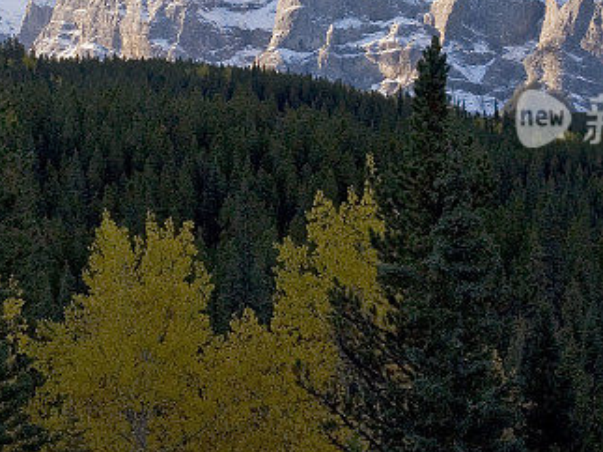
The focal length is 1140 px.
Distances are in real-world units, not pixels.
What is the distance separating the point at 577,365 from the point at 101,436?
23245mm

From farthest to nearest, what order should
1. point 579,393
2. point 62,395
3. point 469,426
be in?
point 579,393 → point 62,395 → point 469,426

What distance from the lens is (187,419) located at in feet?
90.9

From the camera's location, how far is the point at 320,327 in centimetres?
2699

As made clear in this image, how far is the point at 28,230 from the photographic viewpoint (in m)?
42.2

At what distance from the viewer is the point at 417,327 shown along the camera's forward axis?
83.7ft

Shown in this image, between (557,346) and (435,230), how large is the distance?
62.5ft

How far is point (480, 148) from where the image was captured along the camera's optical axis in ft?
94.3

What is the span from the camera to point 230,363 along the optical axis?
27345mm

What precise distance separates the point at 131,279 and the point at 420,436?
8.26 meters

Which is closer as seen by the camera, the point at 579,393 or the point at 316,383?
the point at 316,383

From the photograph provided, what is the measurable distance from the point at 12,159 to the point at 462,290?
23200mm

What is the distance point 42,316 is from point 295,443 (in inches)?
809

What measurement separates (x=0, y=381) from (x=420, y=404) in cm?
970

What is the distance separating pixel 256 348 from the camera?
90.2ft

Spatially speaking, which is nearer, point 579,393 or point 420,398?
point 420,398

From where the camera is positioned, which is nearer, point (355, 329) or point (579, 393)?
point (355, 329)

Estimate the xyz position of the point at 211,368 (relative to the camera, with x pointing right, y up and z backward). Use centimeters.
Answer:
(-219, -345, -2806)

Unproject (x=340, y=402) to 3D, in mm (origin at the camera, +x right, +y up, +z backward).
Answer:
(812, -3805, -25516)

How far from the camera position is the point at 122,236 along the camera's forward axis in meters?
28.8

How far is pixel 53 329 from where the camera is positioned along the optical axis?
29.7 meters

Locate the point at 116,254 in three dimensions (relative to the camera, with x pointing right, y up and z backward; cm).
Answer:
(-461, -73, -2838)

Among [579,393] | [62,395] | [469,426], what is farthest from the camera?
[579,393]
